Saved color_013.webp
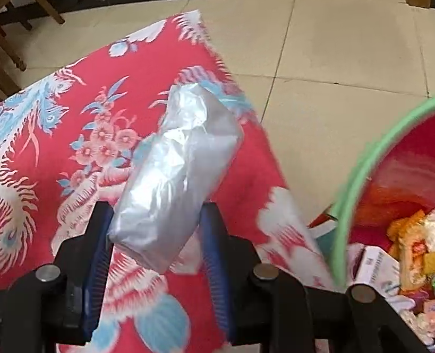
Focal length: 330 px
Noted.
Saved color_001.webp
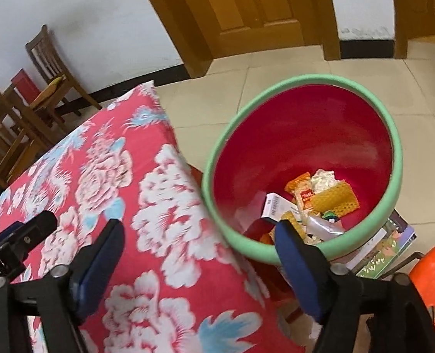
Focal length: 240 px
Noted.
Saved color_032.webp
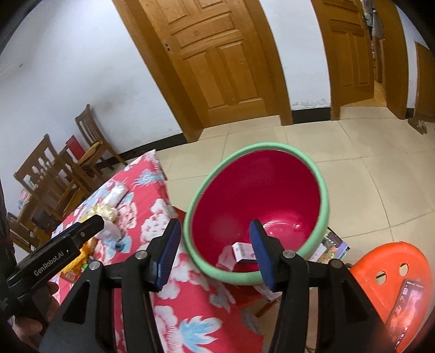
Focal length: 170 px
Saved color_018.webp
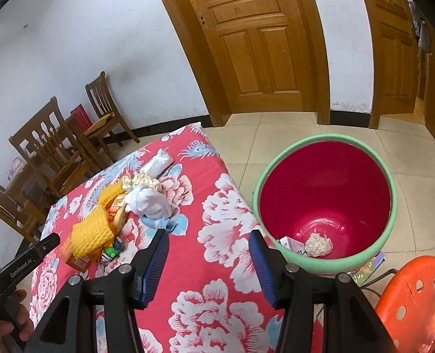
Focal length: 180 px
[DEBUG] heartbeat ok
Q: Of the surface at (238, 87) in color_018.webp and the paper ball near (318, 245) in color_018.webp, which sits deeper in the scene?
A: The surface at (238, 87) in color_018.webp
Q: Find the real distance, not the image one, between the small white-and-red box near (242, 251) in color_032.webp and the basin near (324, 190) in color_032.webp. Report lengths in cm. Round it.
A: 26 cm
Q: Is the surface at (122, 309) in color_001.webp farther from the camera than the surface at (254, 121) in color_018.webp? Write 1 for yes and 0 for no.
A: 0
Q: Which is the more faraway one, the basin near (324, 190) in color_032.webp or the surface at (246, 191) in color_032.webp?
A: The surface at (246, 191) in color_032.webp
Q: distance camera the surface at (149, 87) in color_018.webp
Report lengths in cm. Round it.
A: 147 cm
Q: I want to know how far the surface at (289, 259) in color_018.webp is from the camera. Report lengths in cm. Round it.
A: 19 cm
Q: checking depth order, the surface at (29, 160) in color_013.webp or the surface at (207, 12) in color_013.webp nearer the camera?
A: The surface at (29, 160) in color_013.webp
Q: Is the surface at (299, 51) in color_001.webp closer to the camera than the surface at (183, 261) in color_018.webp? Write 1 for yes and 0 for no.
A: 0
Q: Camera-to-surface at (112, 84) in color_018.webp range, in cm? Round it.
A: 150 cm
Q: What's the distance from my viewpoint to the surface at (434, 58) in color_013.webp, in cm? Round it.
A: 87 cm
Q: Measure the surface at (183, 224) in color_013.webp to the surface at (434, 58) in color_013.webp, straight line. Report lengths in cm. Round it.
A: 113 cm
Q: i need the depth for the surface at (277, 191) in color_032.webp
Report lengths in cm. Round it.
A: 38 cm
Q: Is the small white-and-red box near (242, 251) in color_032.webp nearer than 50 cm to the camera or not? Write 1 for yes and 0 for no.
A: 1
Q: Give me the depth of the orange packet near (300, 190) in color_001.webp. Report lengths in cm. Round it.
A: 44 cm
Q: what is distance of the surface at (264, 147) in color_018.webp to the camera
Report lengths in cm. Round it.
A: 119 cm
